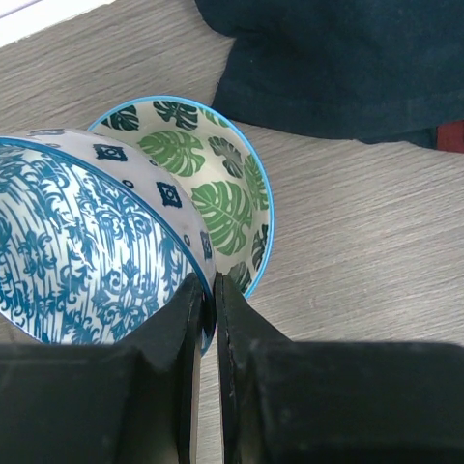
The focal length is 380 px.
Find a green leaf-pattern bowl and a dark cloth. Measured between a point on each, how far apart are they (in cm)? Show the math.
Green leaf-pattern bowl: pixel (179, 132), depth ≈ 20.3 cm
Dark cloth: pixel (370, 72), depth ≈ 22.1 cm
Gap across the image ≈ 11.8 cm
Depth gap = 22.1 − 20.3 = 1.8 cm
Total distance = √(gap across the image² + depth gap²) = √(11.8² + 1.8²) = 11.9 cm
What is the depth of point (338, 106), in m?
0.240
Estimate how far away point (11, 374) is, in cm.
3.3
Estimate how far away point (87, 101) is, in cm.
27.9
